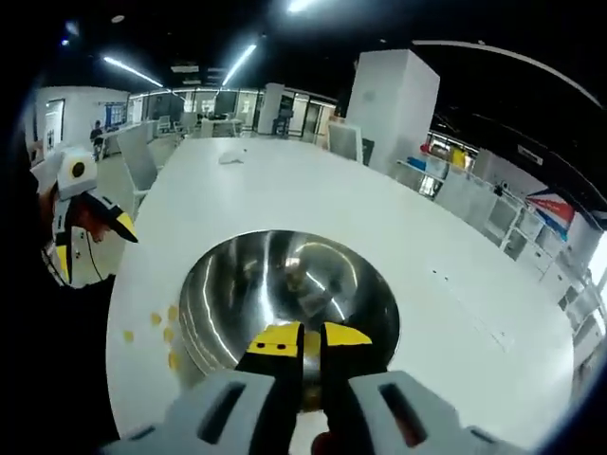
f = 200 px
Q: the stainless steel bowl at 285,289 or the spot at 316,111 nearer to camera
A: The stainless steel bowl at 285,289
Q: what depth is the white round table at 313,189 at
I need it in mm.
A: ~662mm
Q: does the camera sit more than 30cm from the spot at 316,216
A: Yep
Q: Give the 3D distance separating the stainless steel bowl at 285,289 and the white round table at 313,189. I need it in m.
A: ~0.497m
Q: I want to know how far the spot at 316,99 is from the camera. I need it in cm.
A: ~583.3cm
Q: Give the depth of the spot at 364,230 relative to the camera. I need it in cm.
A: ~47.4cm
